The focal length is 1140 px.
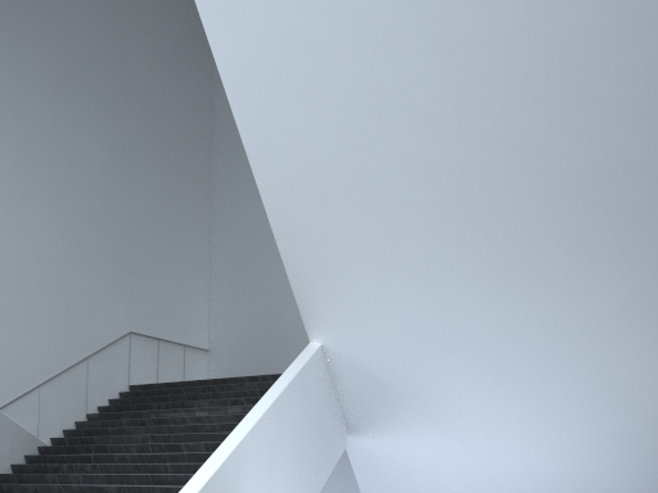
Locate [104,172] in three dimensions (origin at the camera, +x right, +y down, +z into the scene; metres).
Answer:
(-4.51, -1.50, 22.76)

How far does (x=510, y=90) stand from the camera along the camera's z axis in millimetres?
11649

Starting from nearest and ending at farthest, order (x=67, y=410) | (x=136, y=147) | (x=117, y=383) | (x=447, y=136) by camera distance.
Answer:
(x=447, y=136) → (x=67, y=410) → (x=117, y=383) → (x=136, y=147)

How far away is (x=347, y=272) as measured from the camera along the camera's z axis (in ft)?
51.1

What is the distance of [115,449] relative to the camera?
18.6 metres

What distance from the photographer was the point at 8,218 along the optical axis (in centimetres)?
1973

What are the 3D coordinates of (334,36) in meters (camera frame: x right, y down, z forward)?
(0.05, -2.25, 12.50)

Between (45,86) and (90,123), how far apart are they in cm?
152

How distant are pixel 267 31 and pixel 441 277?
3.79m

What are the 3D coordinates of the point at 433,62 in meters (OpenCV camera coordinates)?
(1.05, -1.87, 11.96)

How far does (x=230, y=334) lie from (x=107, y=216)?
15.2ft

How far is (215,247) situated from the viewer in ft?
87.2

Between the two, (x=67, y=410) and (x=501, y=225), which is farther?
(x=67, y=410)

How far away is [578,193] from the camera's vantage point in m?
12.1

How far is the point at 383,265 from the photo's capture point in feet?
49.1

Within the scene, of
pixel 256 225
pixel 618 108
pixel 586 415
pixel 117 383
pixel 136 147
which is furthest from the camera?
pixel 256 225

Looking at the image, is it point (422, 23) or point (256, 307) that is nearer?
point (422, 23)

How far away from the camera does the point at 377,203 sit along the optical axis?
46.4 feet

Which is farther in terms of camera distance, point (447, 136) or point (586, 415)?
point (586, 415)

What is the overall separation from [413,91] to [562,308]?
319 centimetres

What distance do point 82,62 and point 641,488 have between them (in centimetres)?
1332

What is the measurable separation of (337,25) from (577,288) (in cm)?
399

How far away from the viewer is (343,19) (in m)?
12.2
